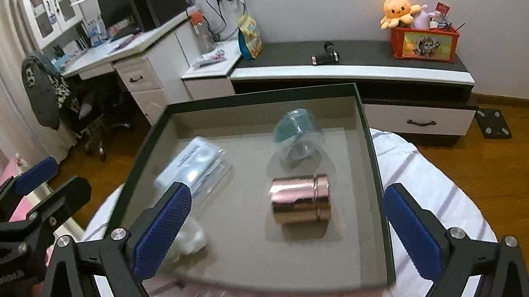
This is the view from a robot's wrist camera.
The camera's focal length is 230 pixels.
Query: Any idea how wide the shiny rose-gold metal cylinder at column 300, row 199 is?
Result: 5.1 cm, roughly.
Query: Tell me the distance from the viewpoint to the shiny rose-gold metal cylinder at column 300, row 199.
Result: Maybe 18.9 cm.
